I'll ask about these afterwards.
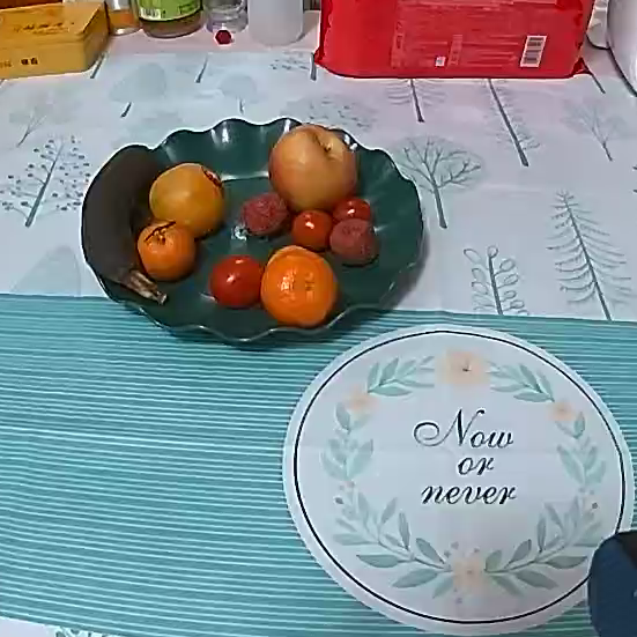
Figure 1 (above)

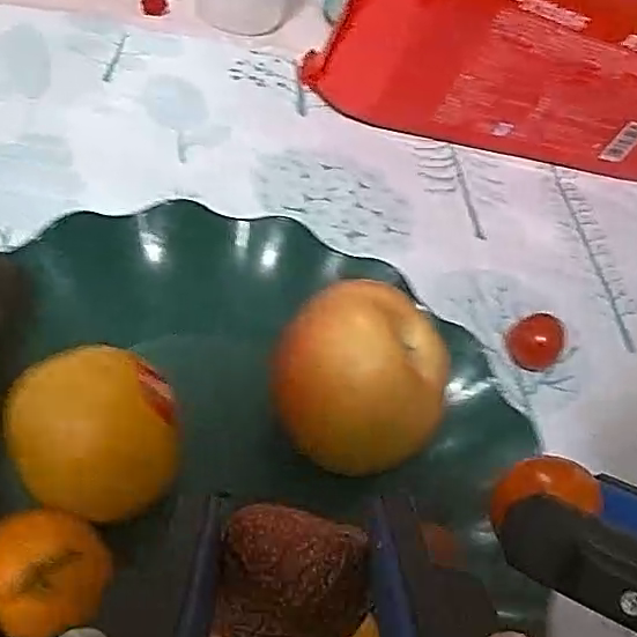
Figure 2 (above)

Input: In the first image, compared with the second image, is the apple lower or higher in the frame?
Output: higher
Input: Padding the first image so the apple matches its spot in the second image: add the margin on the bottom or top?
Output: top
